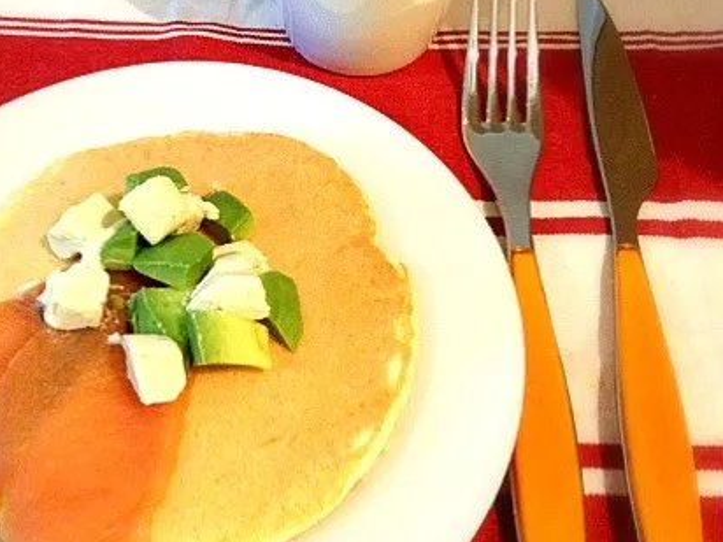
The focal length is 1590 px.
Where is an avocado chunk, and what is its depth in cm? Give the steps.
Pixel: (227, 339)
Endpoints: (188, 328), (269, 355)
Size in pixels = sqrt((269 - 188)**2 + (355 - 328)**2) = 85 px
True size ~ 2.2 cm
Distance = focal length * true size / size in pixels = 1590 * 2.2 / 85 = 41.2 cm
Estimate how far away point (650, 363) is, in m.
0.44
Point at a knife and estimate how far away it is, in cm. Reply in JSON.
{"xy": [641, 339], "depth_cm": 44.5}
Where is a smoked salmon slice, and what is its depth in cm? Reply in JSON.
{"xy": [81, 488], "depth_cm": 39.8}
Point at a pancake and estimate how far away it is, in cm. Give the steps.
Pixel: (243, 413)
Endpoints: (102, 149), (351, 486)
Size in pixels = sqrt((351 - 102)**2 + (486 - 149)**2) = 419 px
True size ~ 11.3 cm
Distance = focal length * true size / size in pixels = 1590 * 11.3 / 419 = 42.9 cm
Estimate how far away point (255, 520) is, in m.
0.40
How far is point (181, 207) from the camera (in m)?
0.44
